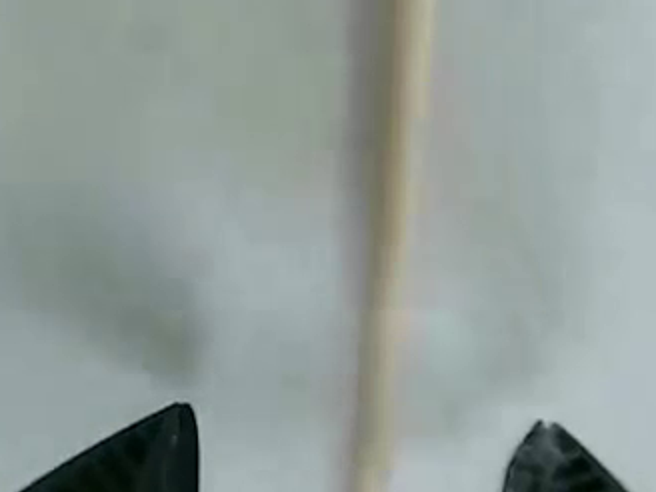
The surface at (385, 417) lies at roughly 165 mm from the camera.
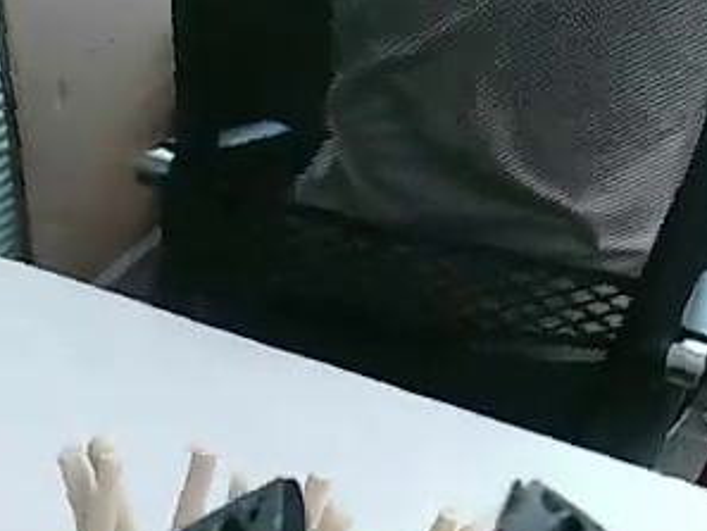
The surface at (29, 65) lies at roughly 1199 mm from the camera.
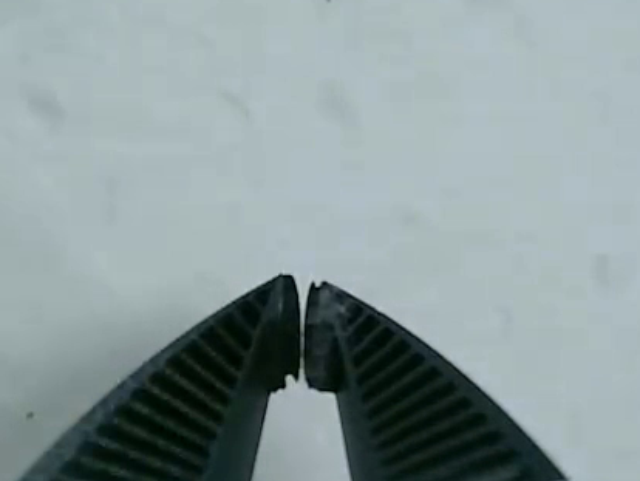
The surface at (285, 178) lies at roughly 166 mm from the camera.
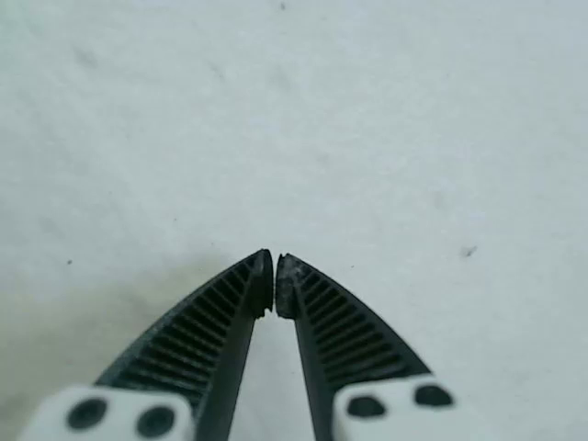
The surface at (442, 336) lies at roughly 166 mm from the camera.
